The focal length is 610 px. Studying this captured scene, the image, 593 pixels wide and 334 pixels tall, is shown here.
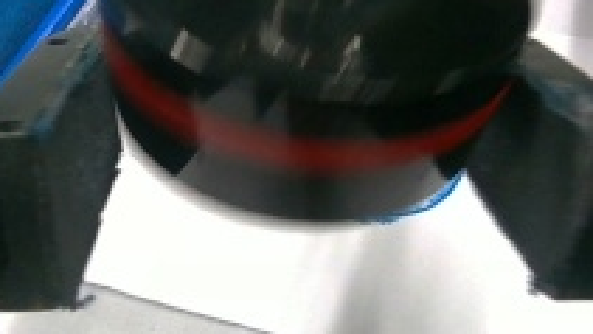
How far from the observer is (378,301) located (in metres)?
0.147

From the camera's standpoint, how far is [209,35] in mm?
69

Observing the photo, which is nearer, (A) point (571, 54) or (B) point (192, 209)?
(B) point (192, 209)

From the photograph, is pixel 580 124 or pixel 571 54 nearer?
pixel 580 124

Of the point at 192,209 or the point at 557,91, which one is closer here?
the point at 557,91

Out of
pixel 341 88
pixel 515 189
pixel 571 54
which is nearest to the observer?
pixel 341 88

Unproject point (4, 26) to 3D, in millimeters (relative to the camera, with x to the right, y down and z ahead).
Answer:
(-88, -42, 174)

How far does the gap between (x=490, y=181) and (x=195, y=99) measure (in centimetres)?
4.9

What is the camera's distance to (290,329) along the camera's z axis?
0.144m

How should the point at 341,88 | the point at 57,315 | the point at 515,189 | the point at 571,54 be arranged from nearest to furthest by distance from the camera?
the point at 341,88
the point at 515,189
the point at 57,315
the point at 571,54

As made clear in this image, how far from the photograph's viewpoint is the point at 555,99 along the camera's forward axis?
0.081 m

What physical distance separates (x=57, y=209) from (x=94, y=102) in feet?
0.060

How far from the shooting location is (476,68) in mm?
71

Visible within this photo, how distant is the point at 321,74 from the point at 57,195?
0.035 m

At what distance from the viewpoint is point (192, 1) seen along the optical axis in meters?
0.072

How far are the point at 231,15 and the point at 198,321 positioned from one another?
9.4cm

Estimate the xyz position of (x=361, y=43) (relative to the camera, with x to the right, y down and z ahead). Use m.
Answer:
(0.007, -0.014, 0.070)

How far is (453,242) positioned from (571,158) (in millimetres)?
80

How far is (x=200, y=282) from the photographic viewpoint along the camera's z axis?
15.0 cm

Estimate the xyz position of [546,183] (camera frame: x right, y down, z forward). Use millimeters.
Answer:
(32, 2, 81)

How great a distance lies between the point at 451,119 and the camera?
0.241ft

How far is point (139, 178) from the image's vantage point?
16.4cm
